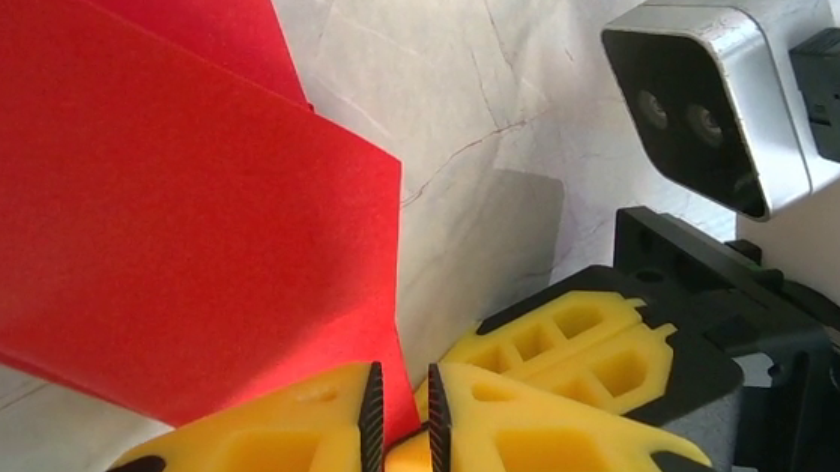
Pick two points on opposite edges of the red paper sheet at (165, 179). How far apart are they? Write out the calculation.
Real size ≈ 4.6 cm
Edges: (63, 380), (221, 69)
Size in the image = √((221 - 63)² + (380 - 69)²) = 349 px
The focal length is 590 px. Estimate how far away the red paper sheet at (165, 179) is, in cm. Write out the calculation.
Depth = focal length · real size / size in the image = 590 · 4.6 / 349 = 7.8 cm
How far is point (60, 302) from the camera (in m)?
0.073
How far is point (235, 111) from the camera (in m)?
0.082
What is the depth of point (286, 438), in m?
0.070
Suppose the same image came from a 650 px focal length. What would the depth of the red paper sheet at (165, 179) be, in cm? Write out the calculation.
Depth = focal length · real size / size in the image = 650 · 4.6 / 349 = 8.6 cm
